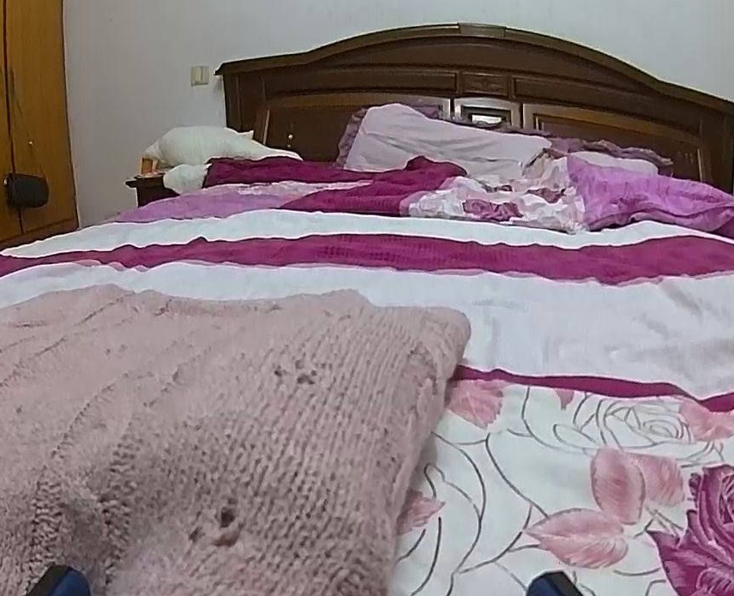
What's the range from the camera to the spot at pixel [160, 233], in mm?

815 millimetres

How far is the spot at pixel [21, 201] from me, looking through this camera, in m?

1.990 metres

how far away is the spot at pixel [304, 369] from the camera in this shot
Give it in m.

0.139 metres

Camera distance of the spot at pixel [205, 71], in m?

2.119 metres

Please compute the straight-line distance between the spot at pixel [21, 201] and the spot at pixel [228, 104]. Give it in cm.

102.0 centimetres

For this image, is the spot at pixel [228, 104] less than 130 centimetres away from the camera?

No

